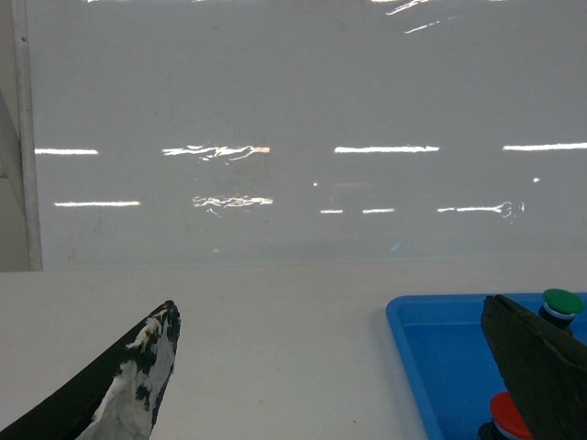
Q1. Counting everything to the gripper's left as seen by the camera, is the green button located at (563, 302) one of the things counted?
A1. no

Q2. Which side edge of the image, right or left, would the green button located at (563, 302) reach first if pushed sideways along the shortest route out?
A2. right

